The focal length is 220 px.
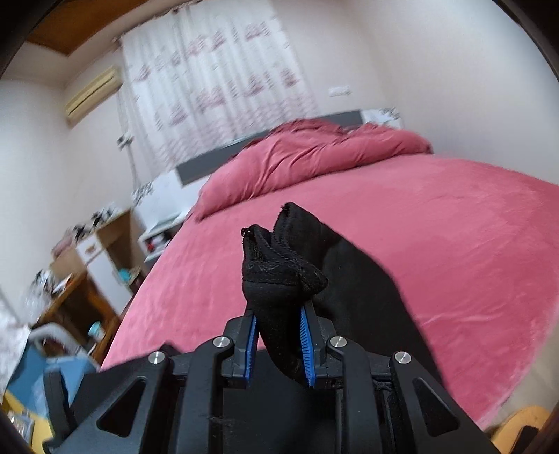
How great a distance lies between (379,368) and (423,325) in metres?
0.254

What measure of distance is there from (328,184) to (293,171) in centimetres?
28.6

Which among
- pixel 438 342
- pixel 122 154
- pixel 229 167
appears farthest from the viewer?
pixel 122 154

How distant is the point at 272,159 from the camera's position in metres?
1.243

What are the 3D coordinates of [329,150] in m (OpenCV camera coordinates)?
(0.315, -0.549, 1.193)

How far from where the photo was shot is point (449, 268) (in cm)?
29.9

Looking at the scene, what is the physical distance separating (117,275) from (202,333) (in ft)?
5.207

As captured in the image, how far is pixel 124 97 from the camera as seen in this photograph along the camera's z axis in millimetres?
1369

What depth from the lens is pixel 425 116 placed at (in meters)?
1.472

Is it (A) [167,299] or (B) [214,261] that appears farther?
(B) [214,261]

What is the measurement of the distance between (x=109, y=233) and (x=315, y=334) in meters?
2.284

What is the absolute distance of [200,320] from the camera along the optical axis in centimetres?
40.7

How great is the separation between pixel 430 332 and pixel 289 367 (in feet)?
0.780

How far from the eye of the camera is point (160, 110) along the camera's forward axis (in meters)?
1.519

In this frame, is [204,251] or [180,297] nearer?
[180,297]

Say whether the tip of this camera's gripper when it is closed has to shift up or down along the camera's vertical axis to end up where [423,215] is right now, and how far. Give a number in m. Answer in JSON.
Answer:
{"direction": "up", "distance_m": 0.104}

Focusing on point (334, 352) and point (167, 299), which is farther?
point (167, 299)

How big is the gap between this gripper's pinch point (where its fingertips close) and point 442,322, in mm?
267

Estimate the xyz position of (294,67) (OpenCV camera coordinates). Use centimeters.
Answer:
(17.3, -169.8, 159.2)

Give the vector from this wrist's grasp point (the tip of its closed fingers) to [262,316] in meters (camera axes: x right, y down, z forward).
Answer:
(-0.008, 0.000, -0.028)

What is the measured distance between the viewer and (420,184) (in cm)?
65.8

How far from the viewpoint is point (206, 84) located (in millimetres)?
1515

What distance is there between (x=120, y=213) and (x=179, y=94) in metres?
1.295

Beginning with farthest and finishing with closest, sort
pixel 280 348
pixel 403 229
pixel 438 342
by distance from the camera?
1. pixel 403 229
2. pixel 438 342
3. pixel 280 348

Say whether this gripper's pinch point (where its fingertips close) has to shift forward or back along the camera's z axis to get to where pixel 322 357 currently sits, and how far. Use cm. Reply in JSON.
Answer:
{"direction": "back", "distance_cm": 5.8}

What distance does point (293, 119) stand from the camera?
1.823 m

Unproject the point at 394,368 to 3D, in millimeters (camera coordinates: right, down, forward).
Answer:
(42, 45, 58)
